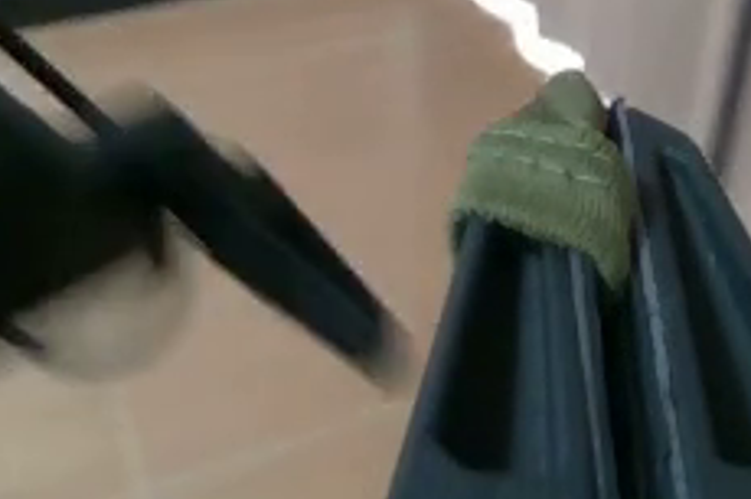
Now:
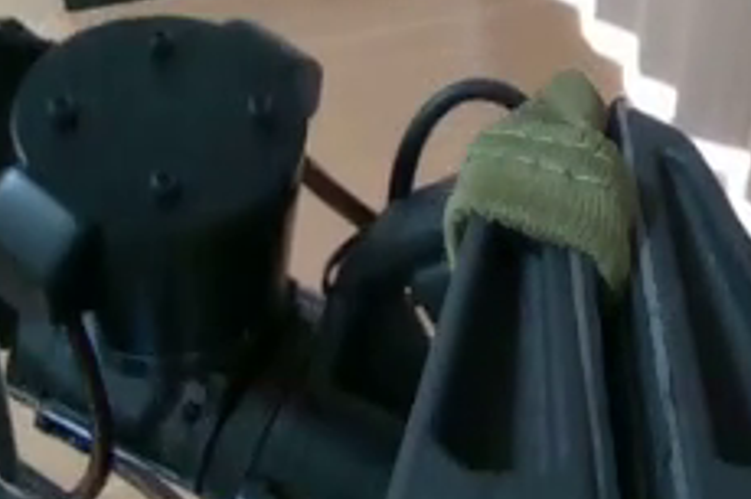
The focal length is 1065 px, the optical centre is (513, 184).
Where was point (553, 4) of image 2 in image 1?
[488, 22]
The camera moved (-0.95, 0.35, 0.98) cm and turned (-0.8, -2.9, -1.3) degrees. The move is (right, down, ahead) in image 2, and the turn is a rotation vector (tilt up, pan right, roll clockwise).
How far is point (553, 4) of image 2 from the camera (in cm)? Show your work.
Match in image 1: (488, 22)
Lens distortion: small
Corrected for the turn = (488, 22) rotated by (0.8, 2.9, 1.3) degrees = (546, 7)
Shift in x = 546 - 553 = -7 px, too small to triangulate
Estimated depth ~ 181.9 cm
